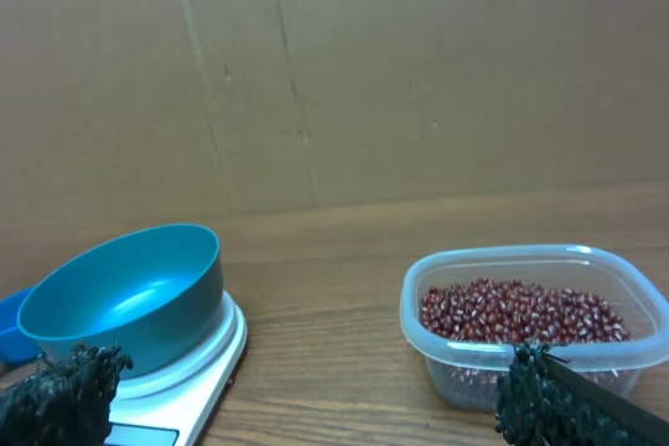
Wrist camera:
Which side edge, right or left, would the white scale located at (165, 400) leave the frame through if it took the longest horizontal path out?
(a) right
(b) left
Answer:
a
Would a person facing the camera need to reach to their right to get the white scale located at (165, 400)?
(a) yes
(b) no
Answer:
a
